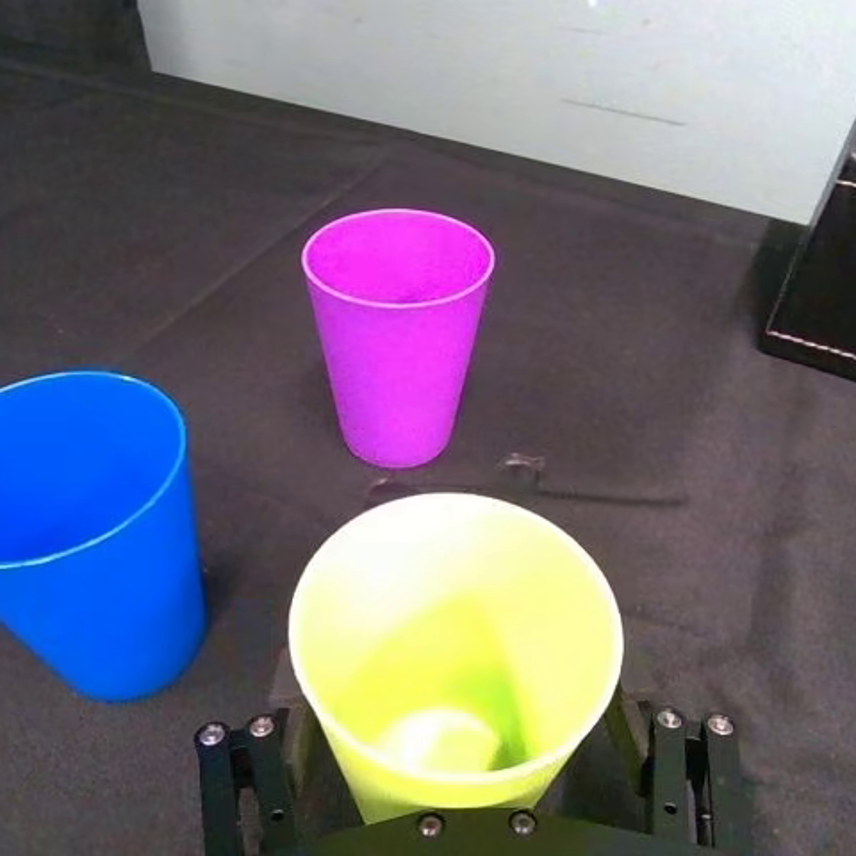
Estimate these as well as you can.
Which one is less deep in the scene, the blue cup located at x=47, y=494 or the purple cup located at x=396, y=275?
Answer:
The blue cup.
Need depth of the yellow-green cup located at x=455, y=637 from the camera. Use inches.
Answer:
About 6.9 in.
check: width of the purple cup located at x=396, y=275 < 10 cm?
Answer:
Yes.
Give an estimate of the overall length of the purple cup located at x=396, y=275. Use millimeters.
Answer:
About 91 mm.
